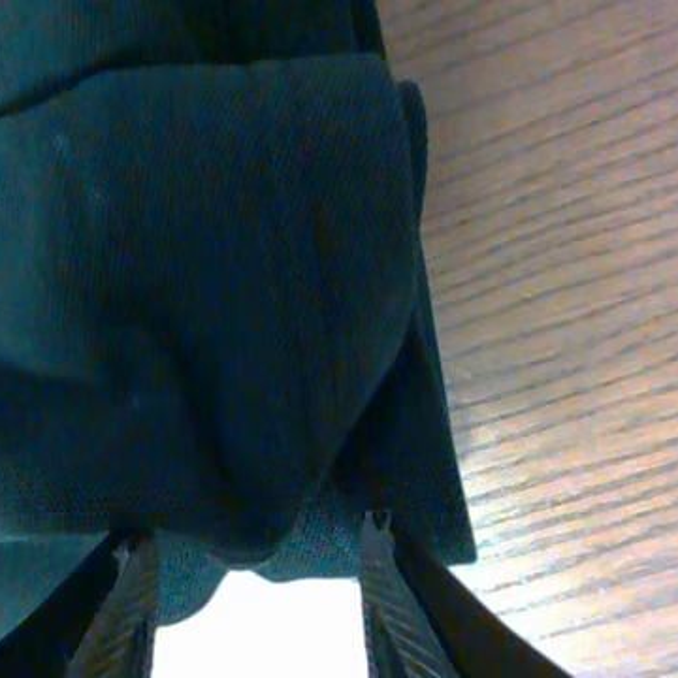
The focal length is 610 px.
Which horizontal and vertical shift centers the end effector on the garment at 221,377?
5 mm to the left, then 24 mm up
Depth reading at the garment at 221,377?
98 mm
